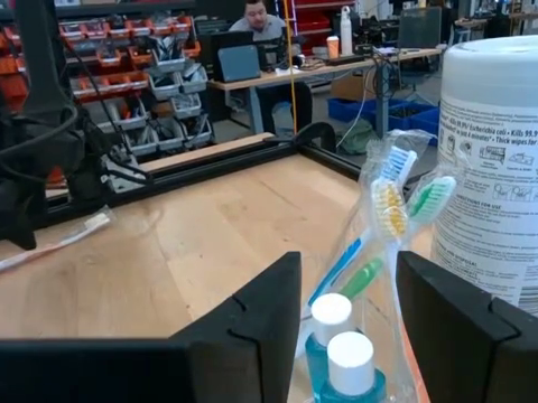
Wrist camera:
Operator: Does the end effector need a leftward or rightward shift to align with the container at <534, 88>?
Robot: Going by the photo, right.
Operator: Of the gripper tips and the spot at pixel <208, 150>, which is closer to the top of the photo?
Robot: The spot at pixel <208, 150> is closer to the top edge than the gripper tips.
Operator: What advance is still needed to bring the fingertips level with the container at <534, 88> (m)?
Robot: 0.11 metres or so.
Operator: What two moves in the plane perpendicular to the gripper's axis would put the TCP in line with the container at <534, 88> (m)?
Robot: It's 0.11 metres right and 0.05 metres up in the gripper's frame.
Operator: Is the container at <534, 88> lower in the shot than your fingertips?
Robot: No.
